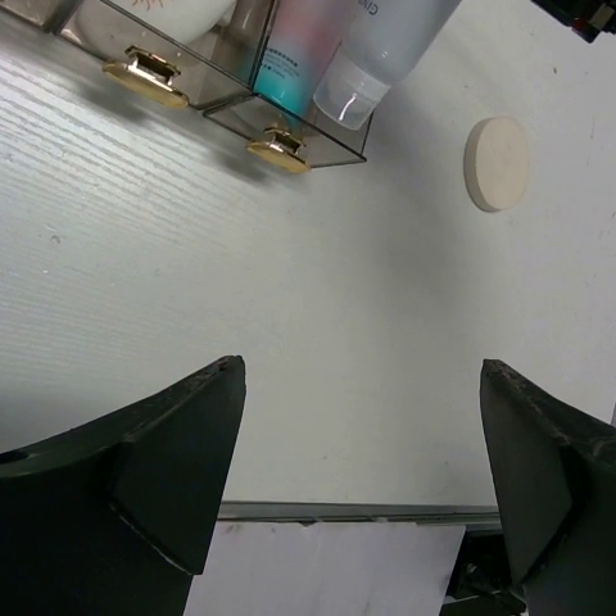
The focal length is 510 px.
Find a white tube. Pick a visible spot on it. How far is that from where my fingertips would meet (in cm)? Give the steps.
Where the fingertips would meet: at (359, 369), depth ~ 14.9 cm
White tube: at (392, 32), depth ~ 24.6 cm
Ahead = object depth - fingertip depth = 24.6 - 14.9 = 9.7 cm
Right of the fingertips ~ 1.2 cm
Down from the fingertips ~ -15.5 cm
Straight-line distance = sqrt(ahead**2 + right**2 + down**2) = sqrt(9.7**2 + 1.2**2 + (-15.5)**2) = 18.3 cm
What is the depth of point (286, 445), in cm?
37.0
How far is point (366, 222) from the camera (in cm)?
39.4
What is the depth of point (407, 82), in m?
0.404
